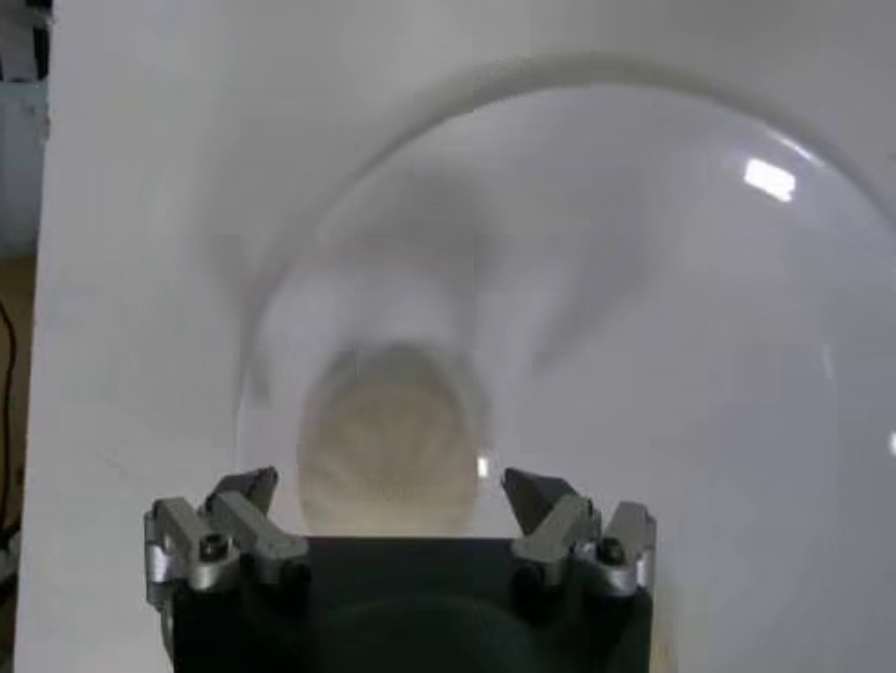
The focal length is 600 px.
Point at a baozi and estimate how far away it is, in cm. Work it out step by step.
Position in the image: (390, 439)
Opposite edges: (298, 442), (476, 442)
Apparent span = 476 − 298 = 178 px
Physical span ≈ 8.3 cm
Depth = focal length × physical span ÷ apparent span = 600 × 8.3 ÷ 178 = 28.0 cm
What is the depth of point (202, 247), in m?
0.281
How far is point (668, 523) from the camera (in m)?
0.287
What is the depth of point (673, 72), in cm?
27.6
